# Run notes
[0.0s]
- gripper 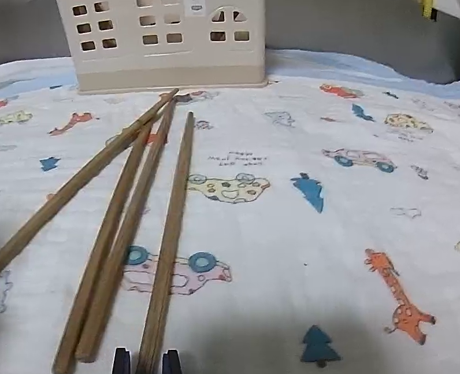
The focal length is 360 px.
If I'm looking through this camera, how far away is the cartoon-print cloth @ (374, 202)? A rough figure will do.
8 in
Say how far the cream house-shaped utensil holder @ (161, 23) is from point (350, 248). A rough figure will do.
10 in
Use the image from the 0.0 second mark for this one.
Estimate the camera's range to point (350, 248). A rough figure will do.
7 in
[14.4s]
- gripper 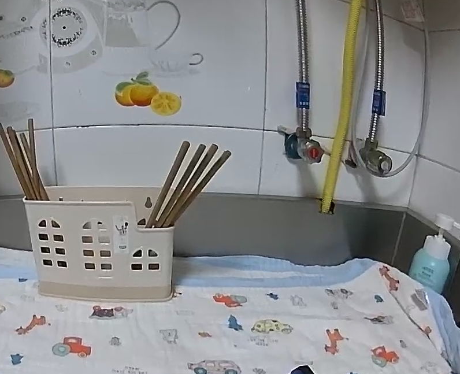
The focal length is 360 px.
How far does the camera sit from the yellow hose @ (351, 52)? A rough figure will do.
20 in
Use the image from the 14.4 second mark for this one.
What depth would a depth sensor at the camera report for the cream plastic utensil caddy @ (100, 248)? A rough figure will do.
16 in
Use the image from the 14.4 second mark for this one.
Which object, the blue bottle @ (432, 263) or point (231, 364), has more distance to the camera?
the blue bottle @ (432, 263)
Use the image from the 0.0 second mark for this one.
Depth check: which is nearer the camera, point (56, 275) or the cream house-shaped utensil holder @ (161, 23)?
point (56, 275)
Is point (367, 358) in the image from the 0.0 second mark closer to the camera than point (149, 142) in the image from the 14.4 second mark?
yes
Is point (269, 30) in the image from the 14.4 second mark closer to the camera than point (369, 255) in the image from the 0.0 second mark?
no
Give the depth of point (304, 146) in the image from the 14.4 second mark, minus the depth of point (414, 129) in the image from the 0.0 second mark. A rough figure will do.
9 in
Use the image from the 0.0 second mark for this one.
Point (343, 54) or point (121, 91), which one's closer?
point (121, 91)
